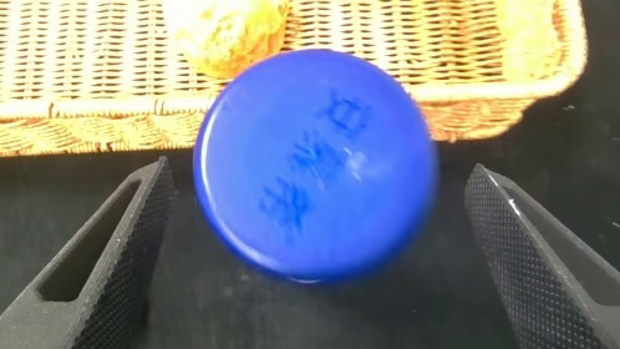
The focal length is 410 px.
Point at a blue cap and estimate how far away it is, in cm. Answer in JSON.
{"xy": [318, 165], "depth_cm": 8.4}
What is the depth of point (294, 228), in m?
0.081
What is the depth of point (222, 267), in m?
0.247
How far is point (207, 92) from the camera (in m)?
0.271
